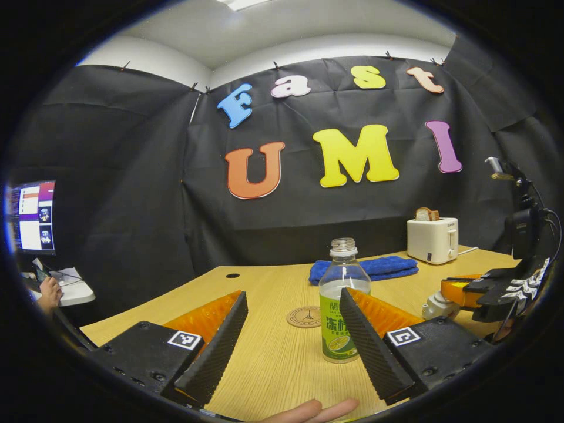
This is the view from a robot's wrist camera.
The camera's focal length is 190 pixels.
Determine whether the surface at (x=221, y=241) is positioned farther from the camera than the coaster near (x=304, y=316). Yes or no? Yes
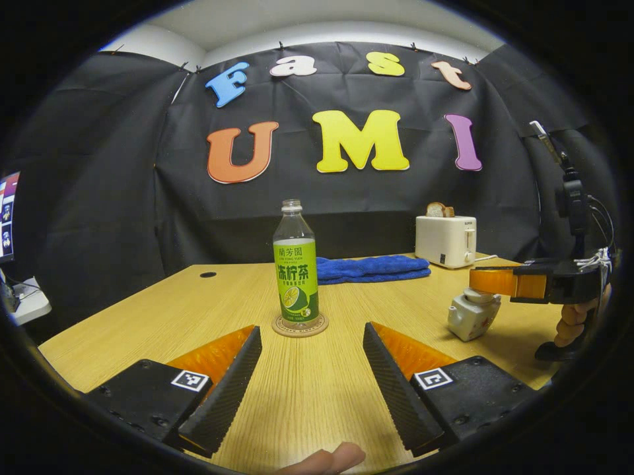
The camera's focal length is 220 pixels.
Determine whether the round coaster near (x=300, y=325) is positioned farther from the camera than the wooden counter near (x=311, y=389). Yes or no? Yes
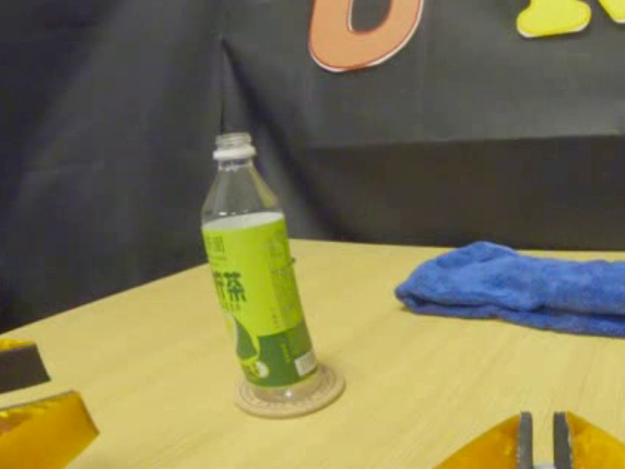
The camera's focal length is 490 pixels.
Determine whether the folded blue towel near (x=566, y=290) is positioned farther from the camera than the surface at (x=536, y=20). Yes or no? No
